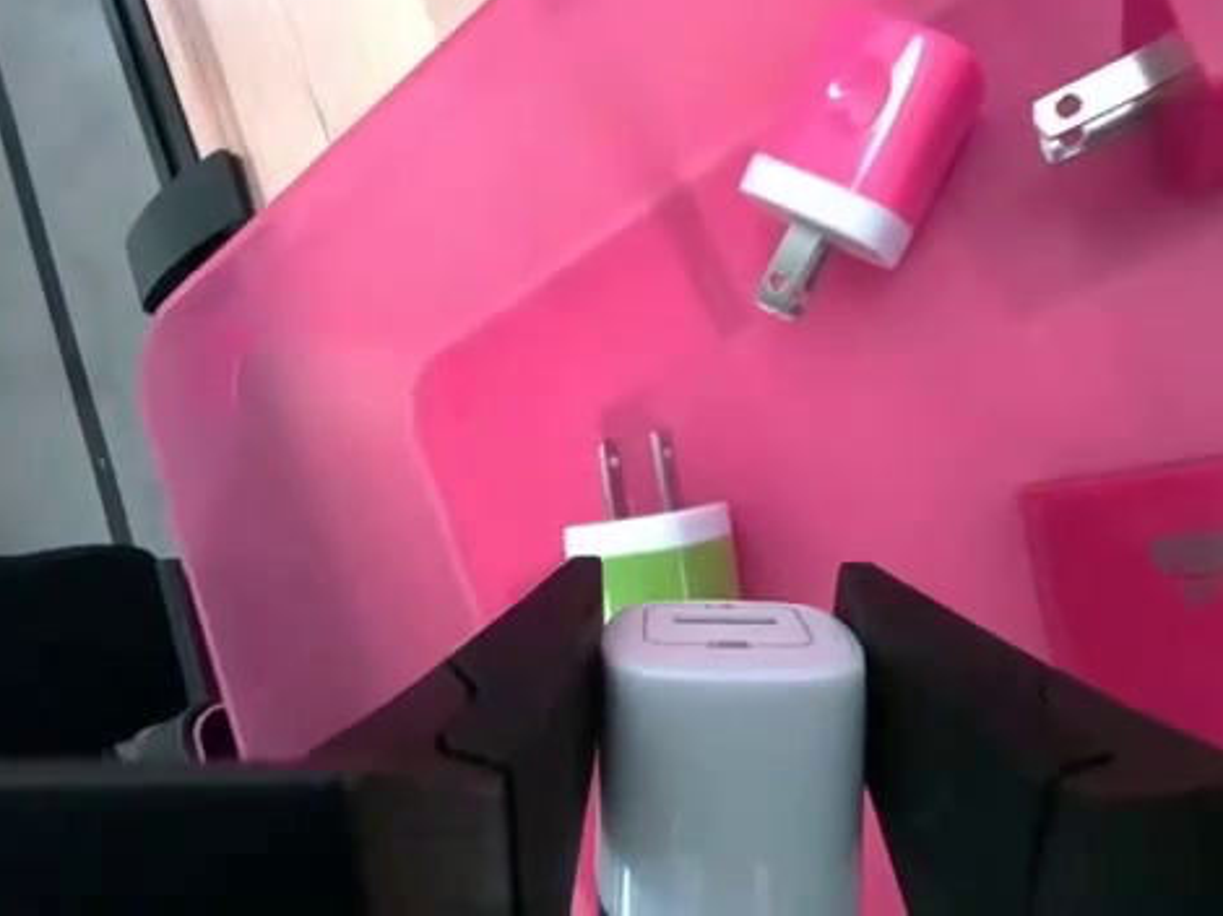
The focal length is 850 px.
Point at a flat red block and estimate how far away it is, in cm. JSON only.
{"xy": [1203, 592], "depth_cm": 11.8}
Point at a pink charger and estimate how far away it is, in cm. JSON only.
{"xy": [865, 136], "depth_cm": 14.2}
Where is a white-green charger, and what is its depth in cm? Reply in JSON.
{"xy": [672, 576], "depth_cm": 16.6}
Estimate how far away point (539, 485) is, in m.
0.21
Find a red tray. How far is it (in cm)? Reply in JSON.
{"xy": [331, 266], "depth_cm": 18.5}
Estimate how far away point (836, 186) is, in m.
0.14
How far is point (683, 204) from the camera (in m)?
0.19
